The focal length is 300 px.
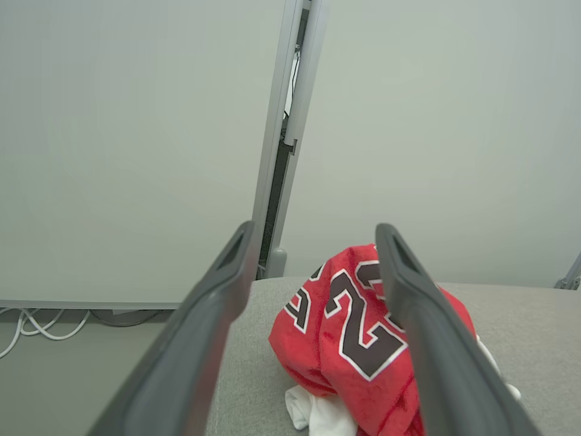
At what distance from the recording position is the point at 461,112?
640 millimetres

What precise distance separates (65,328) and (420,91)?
94.2cm

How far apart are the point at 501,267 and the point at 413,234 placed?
1.289ft

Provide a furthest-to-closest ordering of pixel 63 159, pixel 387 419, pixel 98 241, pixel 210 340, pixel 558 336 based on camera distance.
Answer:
1. pixel 98 241
2. pixel 63 159
3. pixel 558 336
4. pixel 387 419
5. pixel 210 340

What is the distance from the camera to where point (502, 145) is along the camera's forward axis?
0.70 meters

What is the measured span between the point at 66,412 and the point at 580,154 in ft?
4.45

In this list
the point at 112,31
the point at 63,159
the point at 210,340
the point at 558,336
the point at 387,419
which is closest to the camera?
the point at 210,340

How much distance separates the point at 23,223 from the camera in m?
0.59

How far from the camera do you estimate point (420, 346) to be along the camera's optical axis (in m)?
0.07

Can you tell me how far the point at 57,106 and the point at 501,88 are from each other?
2.925ft

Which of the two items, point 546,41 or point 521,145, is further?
point 521,145

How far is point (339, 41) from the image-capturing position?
543mm

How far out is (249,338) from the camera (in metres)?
0.32

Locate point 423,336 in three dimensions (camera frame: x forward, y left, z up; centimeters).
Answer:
(6.4, -3.0, -2.7)

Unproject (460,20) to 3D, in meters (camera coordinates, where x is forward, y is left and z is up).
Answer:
(0.556, -0.344, 0.403)

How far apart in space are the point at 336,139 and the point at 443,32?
303 mm

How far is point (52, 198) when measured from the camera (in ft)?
1.91

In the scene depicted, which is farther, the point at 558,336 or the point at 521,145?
the point at 521,145

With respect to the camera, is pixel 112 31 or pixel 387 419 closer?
pixel 387 419

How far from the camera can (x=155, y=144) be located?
572mm

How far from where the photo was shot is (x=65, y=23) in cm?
47.6

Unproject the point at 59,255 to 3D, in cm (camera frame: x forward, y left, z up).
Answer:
(62.8, 46.2, -7.6)

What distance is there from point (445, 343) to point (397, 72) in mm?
642
